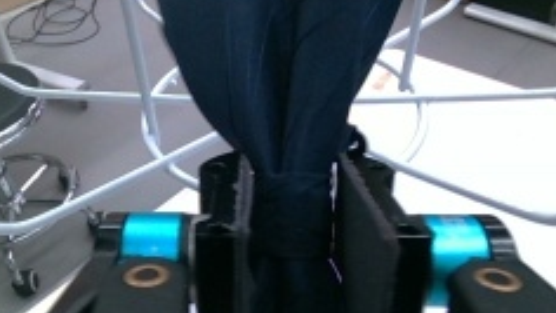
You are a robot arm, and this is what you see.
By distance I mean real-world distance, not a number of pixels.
How far from the spot at [302, 201] is the spot at [67, 187]? Use a full sentence.
Answer:
The actual distance between the spot at [67, 187] and the spot at [302, 201] is close to 133.4 centimetres.
What's the difference between how far the spot at [67, 187] is and how far the spot at [302, 201] is from the camera? Use a full sentence.
Answer:
In this image, the spot at [67, 187] is behind the spot at [302, 201] by roughly 121.0 centimetres.
i need the depth for the spot at [279, 203]
Use a full sentence.
Answer:
From where the picture was taken, the spot at [279, 203] is about 9.1 centimetres away.
How far is it from the spot at [312, 196] over to the spot at [227, 278]? Use a full sentence.
Answer:
Going straight from the spot at [312, 196] to the spot at [227, 278] covers 2.3 centimetres.
How far is the spot at [312, 196] from me, looking through this camera? Use a full sentence.
Answer:
Looking through the camera, the spot at [312, 196] is about 9.2 centimetres away.
Of the spot at [154, 50] and the spot at [368, 22], which lies nearer to the camera? Use a full sentence.
Answer:
Between the spot at [154, 50] and the spot at [368, 22], the one that comes first in depth is the spot at [368, 22].
What's the range from the camera to the spot at [227, 278]? Tell me briefly.
Answer:
The spot at [227, 278] sits 7.9 centimetres from the camera.
Judging from the image, how far is the spot at [279, 203] from the spot at [154, 50]? Use a full sentence.
Answer:
A straight line from the spot at [279, 203] to the spot at [154, 50] would be 200.0 centimetres long.
